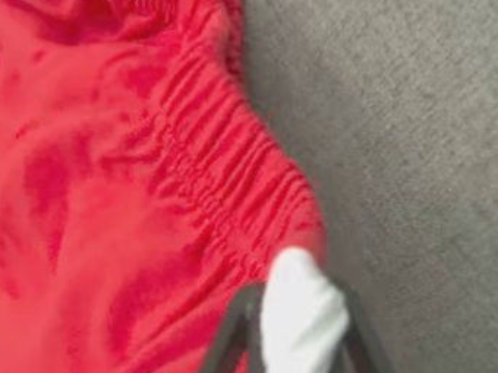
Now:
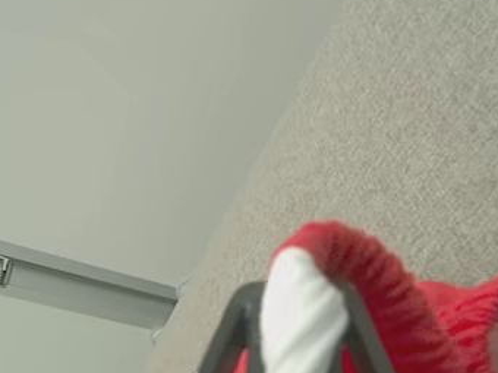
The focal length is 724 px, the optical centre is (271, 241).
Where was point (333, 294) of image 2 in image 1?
on the gripper
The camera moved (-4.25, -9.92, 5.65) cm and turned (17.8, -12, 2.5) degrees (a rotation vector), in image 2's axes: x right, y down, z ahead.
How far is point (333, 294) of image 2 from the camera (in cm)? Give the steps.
In image 1: it moves with the camera, so can't triangulate
Estimated depth: about 8.7 cm
